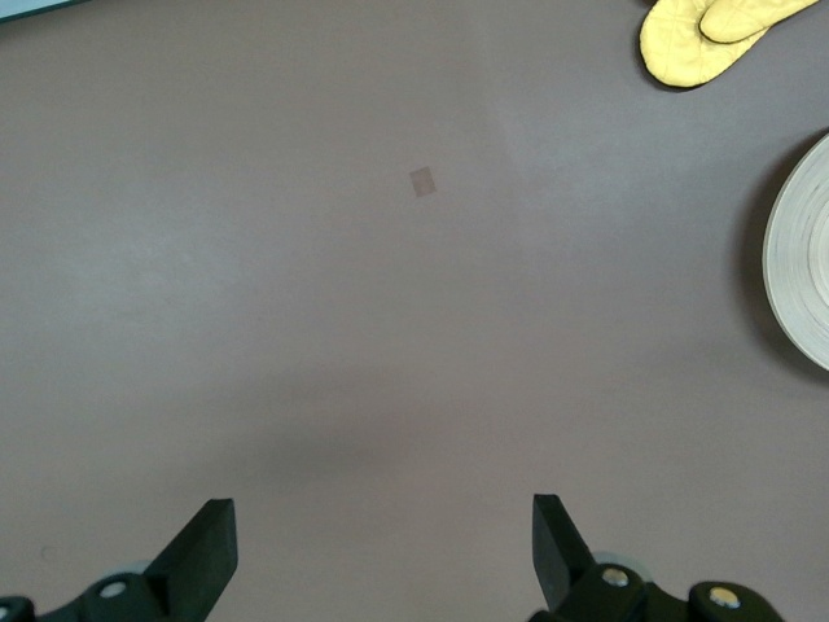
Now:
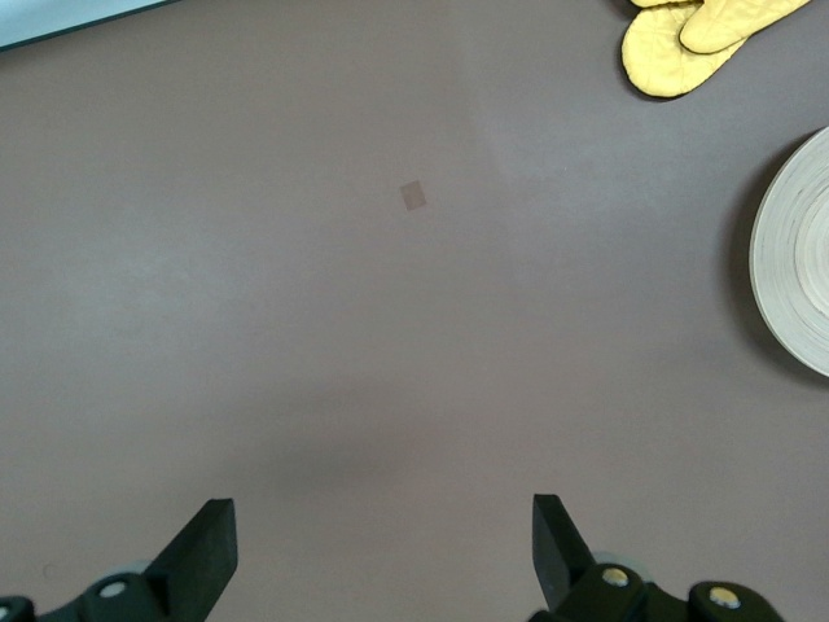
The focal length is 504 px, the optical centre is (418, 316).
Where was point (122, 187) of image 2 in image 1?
[125, 166]
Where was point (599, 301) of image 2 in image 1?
[608, 294]
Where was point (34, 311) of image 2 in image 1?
[33, 291]
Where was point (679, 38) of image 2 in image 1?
[699, 26]
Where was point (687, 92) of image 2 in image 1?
[705, 82]
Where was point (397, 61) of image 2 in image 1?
[409, 44]
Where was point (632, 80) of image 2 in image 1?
[650, 69]
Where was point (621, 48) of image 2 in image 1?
[639, 36]
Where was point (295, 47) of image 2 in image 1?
[306, 26]
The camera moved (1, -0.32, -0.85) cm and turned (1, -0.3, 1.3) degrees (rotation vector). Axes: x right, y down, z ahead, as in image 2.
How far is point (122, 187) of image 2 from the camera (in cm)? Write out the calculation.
Same point in image 1: (125, 166)
Lens distortion: small
With the camera's turn undone = (125, 166) rotated by (-1, 0.3, -1.3) degrees = (127, 183)
Disparity in x = 127 - 122 = 5 px, too small to triangulate
Depth ~ 60.3 cm
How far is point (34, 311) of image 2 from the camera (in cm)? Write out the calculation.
Same point in image 1: (33, 291)
Lens distortion: small
With the camera's turn undone = (33, 291) rotated by (-1, 0.3, -1.3) degrees = (37, 309)
Disparity in x = 37 - 34 = 3 px, too small to triangulate
Depth ~ 62.6 cm
